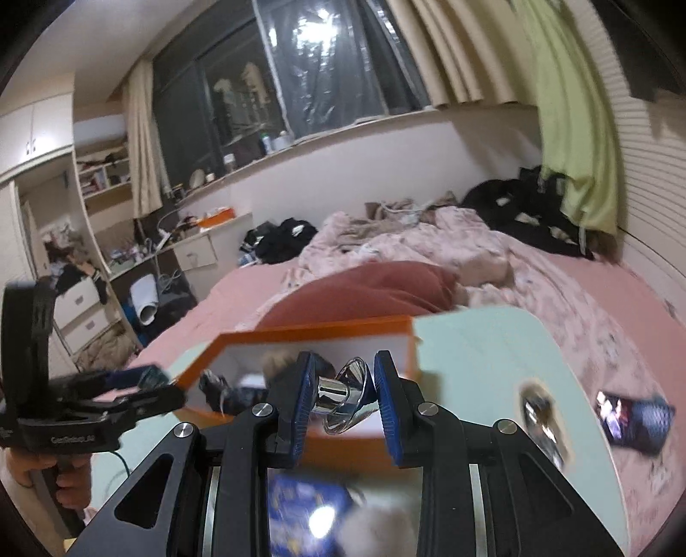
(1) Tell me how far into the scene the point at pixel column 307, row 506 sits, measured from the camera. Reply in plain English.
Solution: It's roughly 5.3 inches from the lens.
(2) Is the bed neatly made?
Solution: No, it's messy.
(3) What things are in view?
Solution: Gripper, shiny metal object, open box, table, bed, pillow, clothes, curtains, window, shelves.
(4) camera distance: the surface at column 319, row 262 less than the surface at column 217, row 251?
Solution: Yes
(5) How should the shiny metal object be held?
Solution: Gently but firmly, so it doesn't slip.
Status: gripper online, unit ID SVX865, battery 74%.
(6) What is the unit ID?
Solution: The unit ID is SVX865.
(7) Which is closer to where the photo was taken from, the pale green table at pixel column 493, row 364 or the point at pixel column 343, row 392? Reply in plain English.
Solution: Looks like the point at pixel column 343, row 392.
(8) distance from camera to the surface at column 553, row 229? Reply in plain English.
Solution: The surface at column 553, row 229 sits about 31.9 inches away.
